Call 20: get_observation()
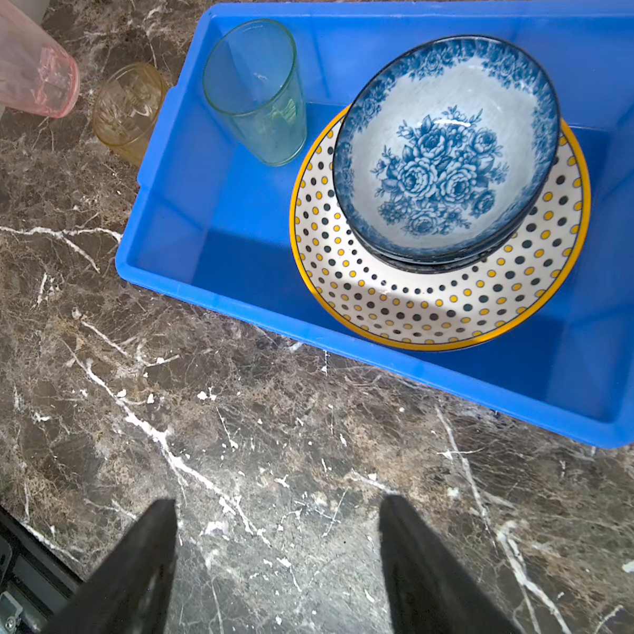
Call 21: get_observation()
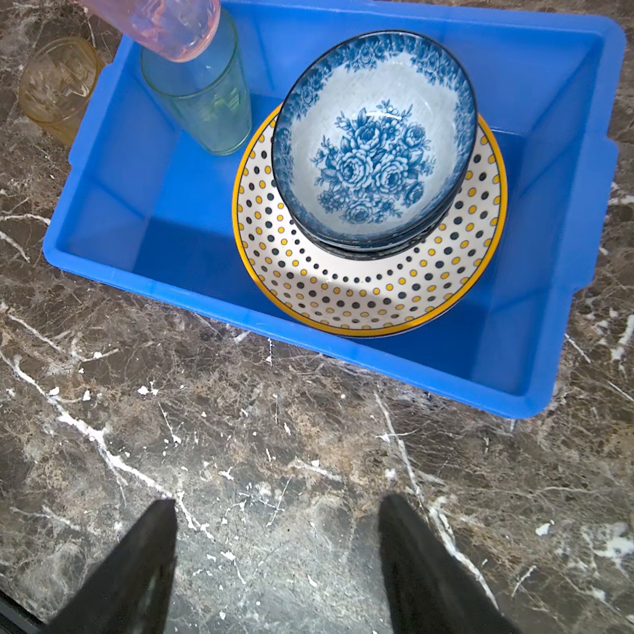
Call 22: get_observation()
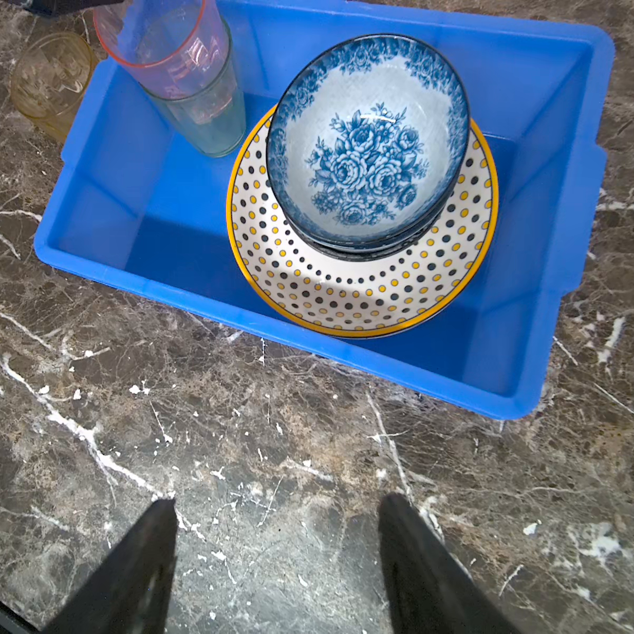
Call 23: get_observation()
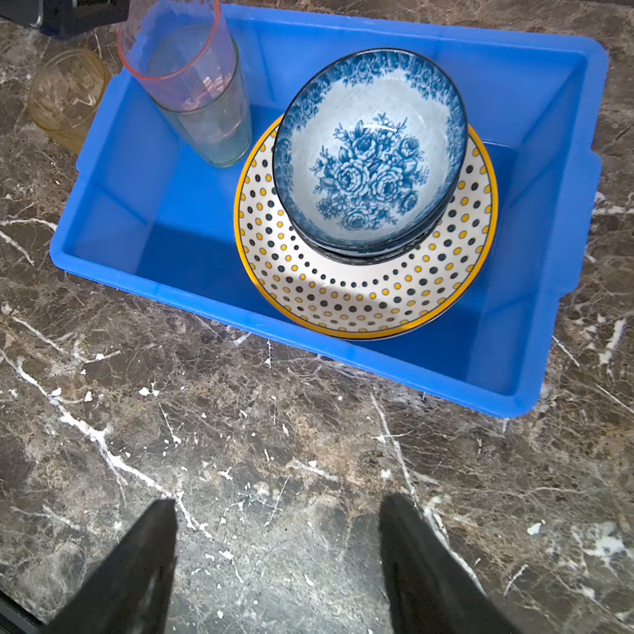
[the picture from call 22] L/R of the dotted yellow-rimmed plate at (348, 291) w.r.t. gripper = right
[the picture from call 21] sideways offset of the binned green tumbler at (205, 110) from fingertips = left: 2.2 in
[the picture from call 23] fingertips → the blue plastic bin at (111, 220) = 12.1 in
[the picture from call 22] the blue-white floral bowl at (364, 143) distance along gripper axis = 8.5 in
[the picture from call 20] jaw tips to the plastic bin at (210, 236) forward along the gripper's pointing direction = 12.6 in
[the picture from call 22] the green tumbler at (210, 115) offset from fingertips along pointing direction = 11.0 in
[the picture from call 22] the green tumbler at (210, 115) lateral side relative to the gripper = left
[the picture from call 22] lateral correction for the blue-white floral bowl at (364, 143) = right
